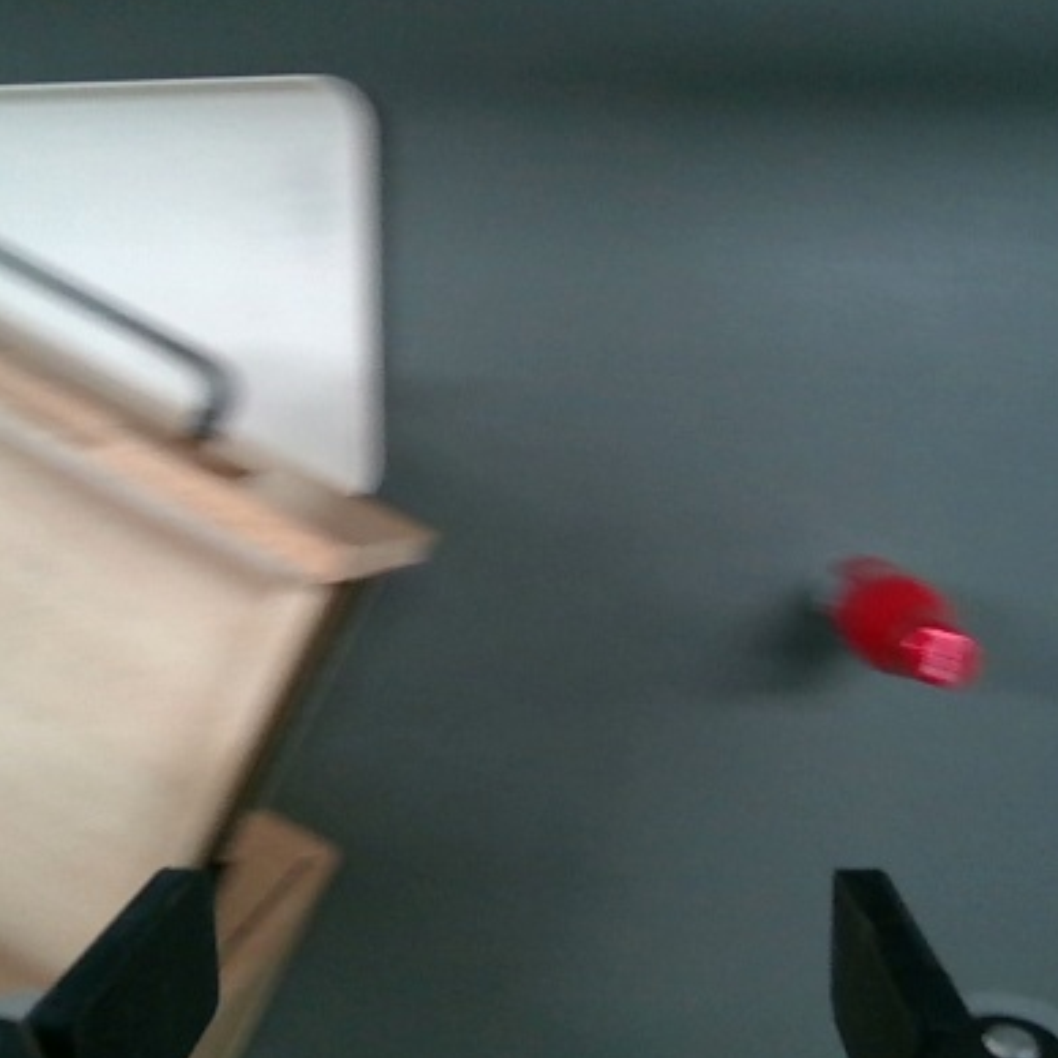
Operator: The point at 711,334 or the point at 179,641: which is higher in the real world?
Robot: point at 179,641
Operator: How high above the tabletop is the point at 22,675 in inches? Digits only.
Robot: 9.2
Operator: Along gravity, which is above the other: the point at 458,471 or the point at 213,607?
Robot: point at 213,607
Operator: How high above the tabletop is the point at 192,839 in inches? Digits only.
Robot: 10.9
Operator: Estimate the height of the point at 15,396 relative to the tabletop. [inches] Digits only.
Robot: 12.0
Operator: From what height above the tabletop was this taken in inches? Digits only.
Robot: 25.7
